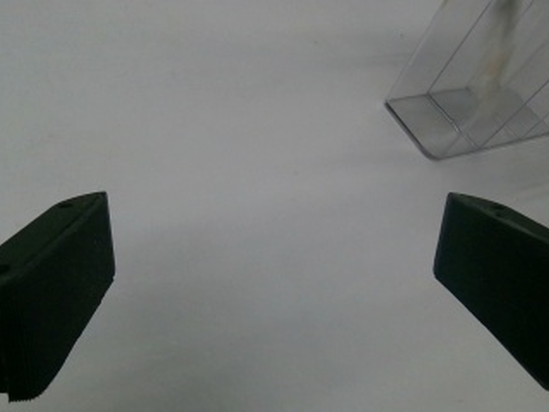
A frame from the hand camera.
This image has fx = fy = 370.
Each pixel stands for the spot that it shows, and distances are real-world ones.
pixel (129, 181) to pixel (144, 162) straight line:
0.015 m.
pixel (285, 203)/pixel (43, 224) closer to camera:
Pixel (43, 224).
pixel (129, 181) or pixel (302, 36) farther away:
Pixel (302, 36).
